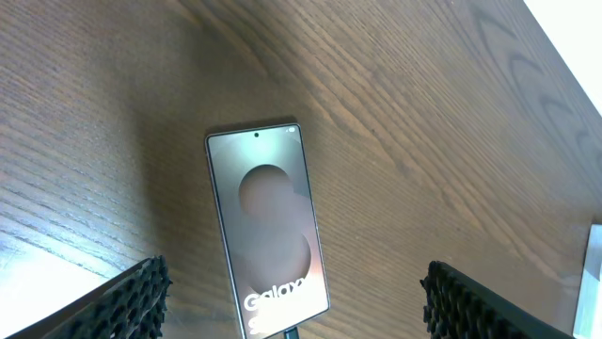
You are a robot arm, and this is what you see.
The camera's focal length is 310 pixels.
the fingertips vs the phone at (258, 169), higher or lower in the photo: lower
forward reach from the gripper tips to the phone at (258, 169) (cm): 13.8
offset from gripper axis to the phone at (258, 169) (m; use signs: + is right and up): [-0.033, -0.029]
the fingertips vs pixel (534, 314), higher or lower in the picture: higher
